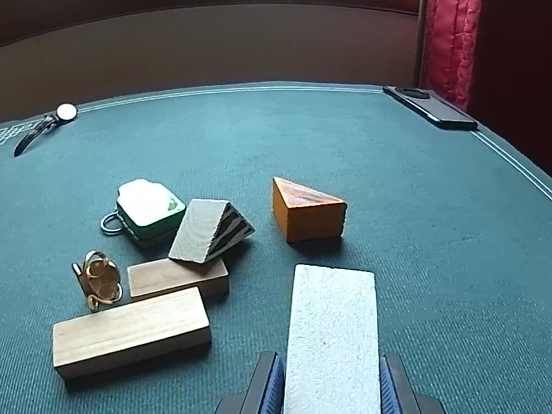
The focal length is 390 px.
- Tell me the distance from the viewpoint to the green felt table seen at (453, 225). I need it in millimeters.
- about 312 mm
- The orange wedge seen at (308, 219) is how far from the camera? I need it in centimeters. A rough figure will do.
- about 26 cm
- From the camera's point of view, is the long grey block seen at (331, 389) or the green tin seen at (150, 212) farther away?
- the green tin
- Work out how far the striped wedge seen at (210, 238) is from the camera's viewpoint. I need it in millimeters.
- about 223 mm
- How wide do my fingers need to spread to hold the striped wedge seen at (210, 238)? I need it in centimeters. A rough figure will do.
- about 4 cm
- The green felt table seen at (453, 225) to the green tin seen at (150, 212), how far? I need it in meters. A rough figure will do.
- about 0.24 m
